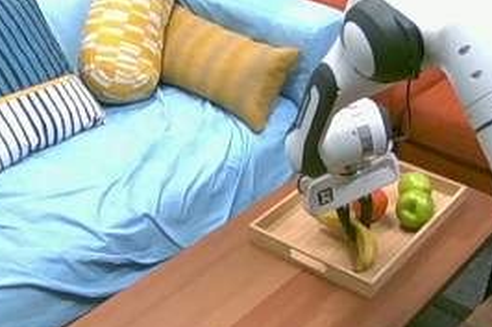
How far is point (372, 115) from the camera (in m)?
1.193
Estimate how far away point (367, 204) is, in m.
1.406
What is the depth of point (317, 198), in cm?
134.3
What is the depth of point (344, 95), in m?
1.038
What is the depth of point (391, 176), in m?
1.394
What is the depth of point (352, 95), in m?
1.038
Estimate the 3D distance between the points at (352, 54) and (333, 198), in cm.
40.2
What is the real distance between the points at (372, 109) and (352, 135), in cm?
5.9
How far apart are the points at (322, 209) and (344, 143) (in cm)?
21.2
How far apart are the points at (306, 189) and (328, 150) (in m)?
0.187
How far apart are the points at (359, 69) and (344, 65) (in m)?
0.026
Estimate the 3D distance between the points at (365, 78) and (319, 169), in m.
0.207
